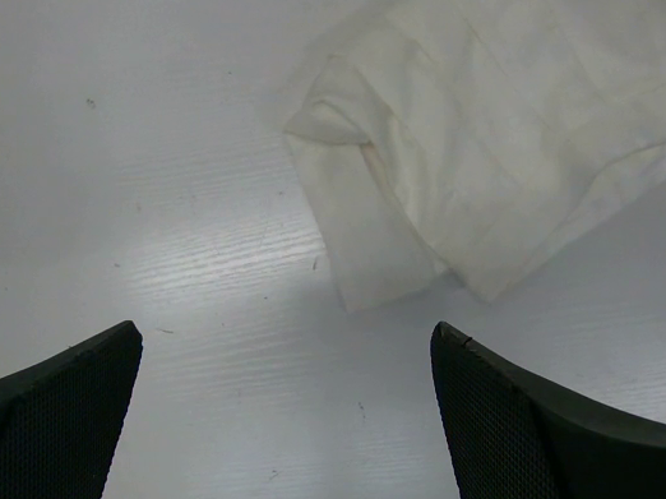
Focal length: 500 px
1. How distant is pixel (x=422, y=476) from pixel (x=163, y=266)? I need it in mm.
Somewhere around 231 millimetres.
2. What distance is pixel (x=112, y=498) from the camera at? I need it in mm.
I'd say 346 millimetres.
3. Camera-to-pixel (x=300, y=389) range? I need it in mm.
About 343 millimetres from the camera.
